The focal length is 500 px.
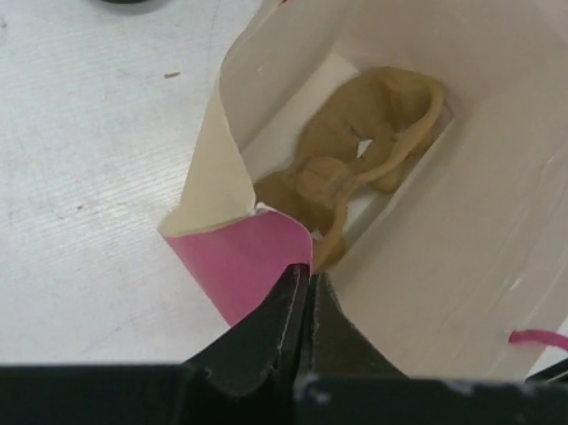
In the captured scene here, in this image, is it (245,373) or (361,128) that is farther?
(361,128)

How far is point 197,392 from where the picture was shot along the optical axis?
1.55 inches

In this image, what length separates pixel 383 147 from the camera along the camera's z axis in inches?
15.77

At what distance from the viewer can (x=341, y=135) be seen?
1.329 feet

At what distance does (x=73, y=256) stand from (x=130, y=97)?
129mm

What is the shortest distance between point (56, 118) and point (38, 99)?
0.019 m

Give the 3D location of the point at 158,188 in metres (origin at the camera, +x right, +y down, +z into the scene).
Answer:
(-0.096, -0.018, 0.395)

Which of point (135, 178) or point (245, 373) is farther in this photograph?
point (135, 178)

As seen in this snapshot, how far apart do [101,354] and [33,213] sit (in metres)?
0.116

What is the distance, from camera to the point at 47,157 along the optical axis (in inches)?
15.19

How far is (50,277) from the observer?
1.252ft

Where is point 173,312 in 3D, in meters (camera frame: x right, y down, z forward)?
(-0.085, 0.078, 0.392)

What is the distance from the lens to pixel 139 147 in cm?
39.5

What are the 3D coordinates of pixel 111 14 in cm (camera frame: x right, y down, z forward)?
(-13.2, -15.3, 39.7)

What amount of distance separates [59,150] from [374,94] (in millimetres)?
245

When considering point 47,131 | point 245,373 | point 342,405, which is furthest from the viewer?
point 47,131

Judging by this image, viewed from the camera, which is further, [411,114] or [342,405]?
[411,114]

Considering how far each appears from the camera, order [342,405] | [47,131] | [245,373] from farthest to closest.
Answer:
[47,131] > [245,373] > [342,405]

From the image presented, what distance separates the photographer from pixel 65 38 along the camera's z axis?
15.43 inches

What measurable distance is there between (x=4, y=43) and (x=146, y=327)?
0.236 meters

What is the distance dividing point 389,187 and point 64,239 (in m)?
0.251

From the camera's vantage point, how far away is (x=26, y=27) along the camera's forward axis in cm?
38.9

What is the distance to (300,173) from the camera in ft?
1.279
